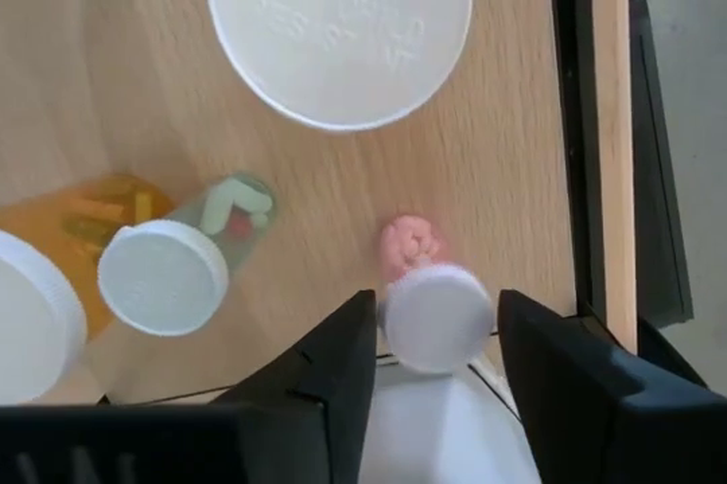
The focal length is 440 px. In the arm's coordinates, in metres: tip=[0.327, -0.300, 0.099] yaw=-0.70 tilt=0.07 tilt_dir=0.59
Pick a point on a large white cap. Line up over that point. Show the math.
Large white cap: pixel (338, 54)
Going straight down, the gripper lands at: (449, 317)
Offset right in the picture: about -0.023 m
Offset up in the picture: about 0.060 m
Picture right, in the arm's axes = (cos(yaw), sin(yaw)) = (cos(-0.70), sin(-0.70)) = (0.765, -0.644)
Picture up, in the arm's axes = (-sin(yaw), cos(yaw)) = (0.644, 0.765)
Move = offset right * picture right + offset up * picture up = -0.023 * (0.765, -0.644) + 0.060 * (0.644, 0.765) = (0.021, 0.061) m
New position = tip + move = (0.327, -0.300) + (0.021, 0.061) = (0.348, -0.239) m
Length of the move = sqrt(0.021^2 + 0.061^2) = 0.065 m
Already lined up (within 0.02 m)? 0.065 >= 0.02, so no
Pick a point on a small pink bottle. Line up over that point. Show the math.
Small pink bottle: pixel (430, 303)
Going straight down, the gripper lands at: (449, 317)
Offset right in the picture: about -0.005 m
Offset up in the picture: about 0.006 m
Picture right, in the arm's axes = (cos(yaw), sin(yaw)) = (cos(-0.70), sin(-0.70)) = (0.765, -0.644)
Picture up, in the arm's axes = (-sin(yaw), cos(yaw)) = (0.644, 0.765)
Move = offset right * picture right + offset up * picture up = -0.005 * (0.765, -0.644) + 0.006 * (0.644, 0.765) = (0.000, 0.008) m
New position = tip + move = (0.327, -0.300) + (0.000, 0.008) = (0.327, -0.292) m
Length of the move = sqrt(0.000^2 + 0.008^2) = 0.008 m
Already lined up (within 0.02 m)? 0.008 < 0.02, so yes
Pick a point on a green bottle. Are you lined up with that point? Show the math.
Green bottle: pixel (181, 262)
Going straight down, the gripper lands at: (449, 317)
Offset right in the picture: about -0.063 m
Offset up in the picture: about 0.016 m
Picture right, in the arm's axes = (cos(yaw), sin(yaw)) = (cos(-0.70), sin(-0.70)) = (0.765, -0.644)
Picture up, in the arm's axes = (-sin(yaw), cos(yaw)) = (0.644, 0.765)
Move = offset right * picture right + offset up * picture up = -0.063 * (0.765, -0.644) + 0.016 * (0.644, 0.765) = (-0.038, 0.053) m
New position = tip + move = (0.327, -0.300) + (-0.038, 0.053) = (0.289, -0.247) m
Length of the move = sqrt((-0.038)^2 + 0.053^2) = 0.065 m
Lined up (within 0.02 m)? 0.065 >= 0.02, so no
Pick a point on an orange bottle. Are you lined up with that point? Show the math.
Orange bottle: pixel (39, 291)
Going straight down, the gripper lands at: (449, 317)
Offset right in the picture: about -0.092 m
Offset up in the picture: about 0.011 m
Picture right, in the arm's axes = (cos(yaw), sin(yaw)) = (cos(-0.70), sin(-0.70)) = (0.765, -0.644)
Picture up, in the arm's axes = (-sin(yaw), cos(yaw)) = (0.644, 0.765)
Move = offset right * picture right + offset up * picture up = -0.092 * (0.765, -0.644) + 0.011 * (0.644, 0.765) = (-0.063, 0.068) m
New position = tip + move = (0.327, -0.300) + (-0.063, 0.068) = (0.264, -0.232) m
Length of the move = sqrt((-0.063)^2 + 0.068^2) = 0.093 m
Lined up (within 0.02 m)? 0.093 >= 0.02, so no
